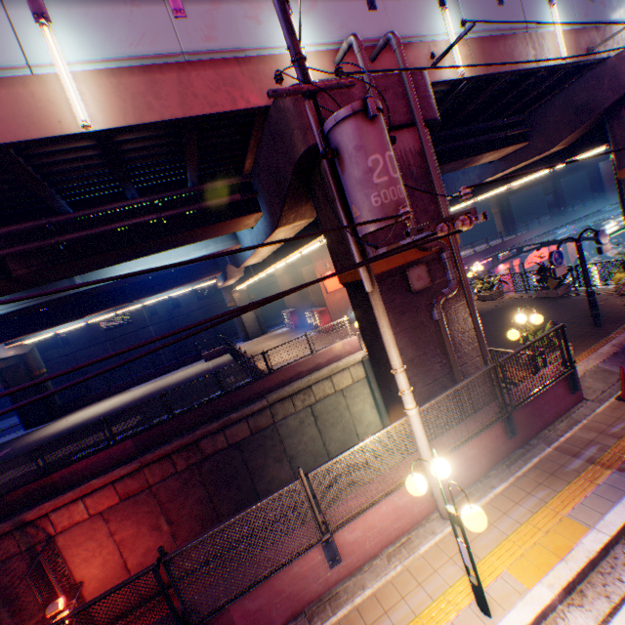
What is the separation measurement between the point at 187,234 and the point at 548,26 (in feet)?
46.9

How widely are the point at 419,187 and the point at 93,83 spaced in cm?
736

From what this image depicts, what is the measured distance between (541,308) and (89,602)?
1789 centimetres

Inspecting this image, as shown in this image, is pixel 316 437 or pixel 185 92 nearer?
pixel 185 92

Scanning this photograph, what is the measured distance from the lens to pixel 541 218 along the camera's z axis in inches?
2724

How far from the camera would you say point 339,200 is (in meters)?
5.12

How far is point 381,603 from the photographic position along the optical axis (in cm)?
501

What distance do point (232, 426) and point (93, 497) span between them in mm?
6157

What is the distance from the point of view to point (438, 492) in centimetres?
595

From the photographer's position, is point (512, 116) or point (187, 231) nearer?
point (187, 231)

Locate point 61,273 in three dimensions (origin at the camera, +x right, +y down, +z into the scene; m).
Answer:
(-7.77, -1.19, 9.66)

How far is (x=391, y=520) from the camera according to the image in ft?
19.4

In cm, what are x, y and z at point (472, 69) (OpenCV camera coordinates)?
(489, -743, 957)

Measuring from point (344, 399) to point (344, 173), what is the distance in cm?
1469

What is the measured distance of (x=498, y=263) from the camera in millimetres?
32438

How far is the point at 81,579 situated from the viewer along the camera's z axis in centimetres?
1302

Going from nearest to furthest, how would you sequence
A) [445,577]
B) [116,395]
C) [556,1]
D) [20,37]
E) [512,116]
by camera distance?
[445,577], [20,37], [556,1], [512,116], [116,395]

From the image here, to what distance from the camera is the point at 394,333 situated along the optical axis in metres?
7.76

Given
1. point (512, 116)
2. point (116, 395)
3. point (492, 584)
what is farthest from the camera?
point (116, 395)

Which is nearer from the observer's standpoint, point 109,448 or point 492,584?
point 492,584

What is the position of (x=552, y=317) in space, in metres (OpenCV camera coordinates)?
(10.17, 0.23, 13.26)

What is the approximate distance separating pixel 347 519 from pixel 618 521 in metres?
4.30

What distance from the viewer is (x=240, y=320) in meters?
36.8
